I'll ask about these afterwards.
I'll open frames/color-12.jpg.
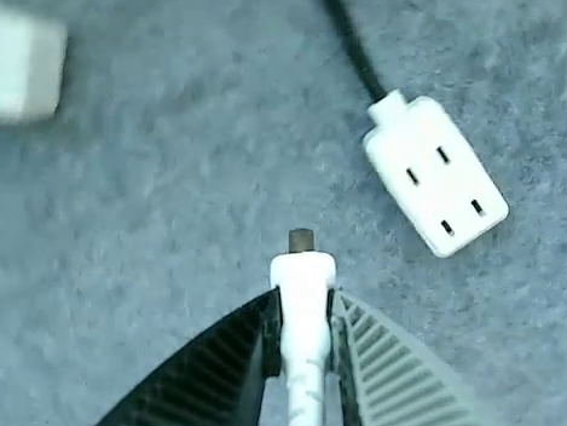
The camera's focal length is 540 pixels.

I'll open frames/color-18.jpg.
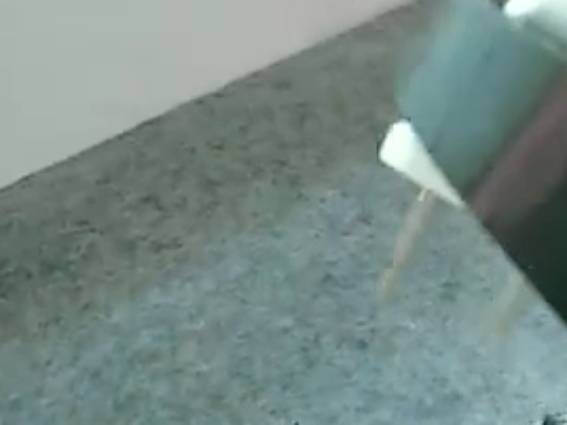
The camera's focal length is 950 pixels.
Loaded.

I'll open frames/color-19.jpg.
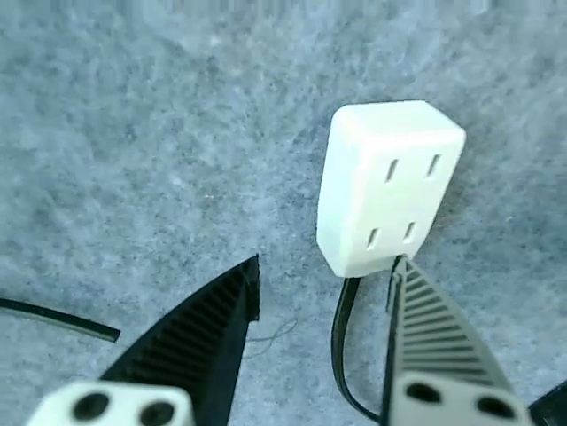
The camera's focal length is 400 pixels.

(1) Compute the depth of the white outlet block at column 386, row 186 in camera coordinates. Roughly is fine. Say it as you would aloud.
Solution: Ten centimetres
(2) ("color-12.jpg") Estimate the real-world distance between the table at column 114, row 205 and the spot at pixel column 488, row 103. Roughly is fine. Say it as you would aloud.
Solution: Fourteen centimetres
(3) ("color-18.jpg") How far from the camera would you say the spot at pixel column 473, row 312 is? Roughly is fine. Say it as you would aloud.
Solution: Thirty-seven centimetres
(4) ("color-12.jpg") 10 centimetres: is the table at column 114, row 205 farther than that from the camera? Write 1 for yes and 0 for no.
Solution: 1
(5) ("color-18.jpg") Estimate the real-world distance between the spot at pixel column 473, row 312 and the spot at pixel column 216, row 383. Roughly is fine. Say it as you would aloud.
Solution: Ten centimetres
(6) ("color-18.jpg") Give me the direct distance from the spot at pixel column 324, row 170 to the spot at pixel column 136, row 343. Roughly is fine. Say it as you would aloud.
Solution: Thirteen centimetres
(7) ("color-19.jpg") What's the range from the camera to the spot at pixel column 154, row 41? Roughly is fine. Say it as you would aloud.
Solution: Ten centimetres
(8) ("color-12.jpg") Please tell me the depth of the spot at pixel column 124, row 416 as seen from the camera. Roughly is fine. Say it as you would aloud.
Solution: Nine centimetres
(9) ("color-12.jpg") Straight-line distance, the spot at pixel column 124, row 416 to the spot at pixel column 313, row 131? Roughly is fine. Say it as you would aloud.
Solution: Thirteen centimetres
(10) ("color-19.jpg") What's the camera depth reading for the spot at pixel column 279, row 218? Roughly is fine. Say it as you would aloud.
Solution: Thirteen centimetres
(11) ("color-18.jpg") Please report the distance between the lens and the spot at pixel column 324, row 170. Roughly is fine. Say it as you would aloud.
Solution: Forty-six centimetres
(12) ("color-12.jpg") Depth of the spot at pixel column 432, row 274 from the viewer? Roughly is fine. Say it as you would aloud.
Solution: Twenty-one centimetres
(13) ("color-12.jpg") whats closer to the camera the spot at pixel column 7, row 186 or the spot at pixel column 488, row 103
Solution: The spot at pixel column 488, row 103
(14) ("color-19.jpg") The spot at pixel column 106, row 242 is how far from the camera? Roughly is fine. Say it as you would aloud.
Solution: Thirteen centimetres
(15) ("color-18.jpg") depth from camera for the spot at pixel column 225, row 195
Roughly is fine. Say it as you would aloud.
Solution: Forty-four centimetres
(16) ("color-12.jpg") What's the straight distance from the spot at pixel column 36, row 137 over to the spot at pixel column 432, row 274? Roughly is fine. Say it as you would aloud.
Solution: Sixteen centimetres
